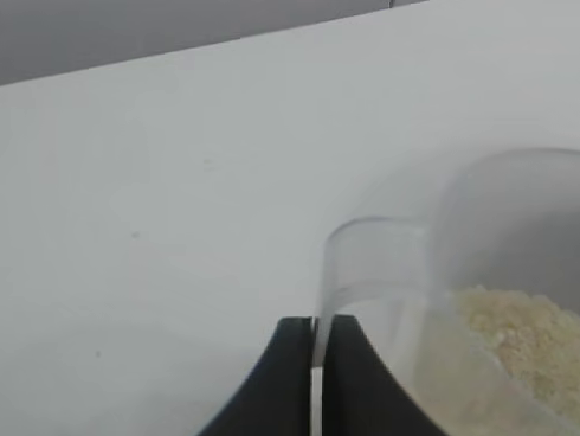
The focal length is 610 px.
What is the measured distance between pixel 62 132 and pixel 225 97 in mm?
89

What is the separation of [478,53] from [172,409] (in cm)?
30.7

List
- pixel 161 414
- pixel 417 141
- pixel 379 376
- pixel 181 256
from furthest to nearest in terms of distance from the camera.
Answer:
pixel 417 141
pixel 181 256
pixel 161 414
pixel 379 376

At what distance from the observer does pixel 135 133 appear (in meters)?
0.322

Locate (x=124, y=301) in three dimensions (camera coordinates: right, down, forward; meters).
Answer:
(-0.066, 0.033, 0.247)

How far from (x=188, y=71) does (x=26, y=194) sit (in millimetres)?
126

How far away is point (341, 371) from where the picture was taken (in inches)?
3.70

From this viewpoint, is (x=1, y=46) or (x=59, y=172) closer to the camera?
(x=59, y=172)

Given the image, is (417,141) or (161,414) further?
(417,141)

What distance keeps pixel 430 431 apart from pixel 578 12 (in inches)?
18.18

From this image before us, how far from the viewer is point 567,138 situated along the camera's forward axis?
1.106 feet

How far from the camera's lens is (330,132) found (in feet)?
1.098

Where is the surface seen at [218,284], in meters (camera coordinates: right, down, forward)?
(-0.030, 0.028, 0.256)

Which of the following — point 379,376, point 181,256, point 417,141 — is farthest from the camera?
point 417,141

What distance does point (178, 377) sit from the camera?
22.5 cm

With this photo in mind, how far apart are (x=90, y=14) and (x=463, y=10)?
0.262 metres

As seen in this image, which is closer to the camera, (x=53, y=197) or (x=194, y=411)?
(x=194, y=411)

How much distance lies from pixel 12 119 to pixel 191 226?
0.405 ft

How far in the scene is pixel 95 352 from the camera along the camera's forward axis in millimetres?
230

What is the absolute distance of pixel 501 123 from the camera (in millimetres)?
347

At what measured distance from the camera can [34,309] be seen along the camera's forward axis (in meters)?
0.242

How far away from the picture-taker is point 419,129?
0.341 metres

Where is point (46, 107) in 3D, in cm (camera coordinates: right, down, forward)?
(-13.1, -6.0, 33.5)
